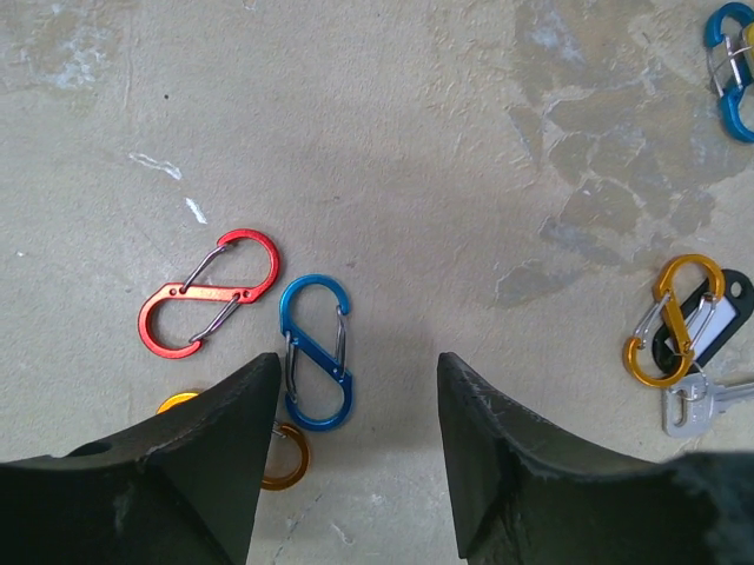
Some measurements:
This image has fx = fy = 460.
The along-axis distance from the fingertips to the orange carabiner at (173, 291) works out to 15 mm.
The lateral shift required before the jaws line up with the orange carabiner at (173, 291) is 58 mm to the left.
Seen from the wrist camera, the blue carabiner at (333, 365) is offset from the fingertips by 8 mm to the left.
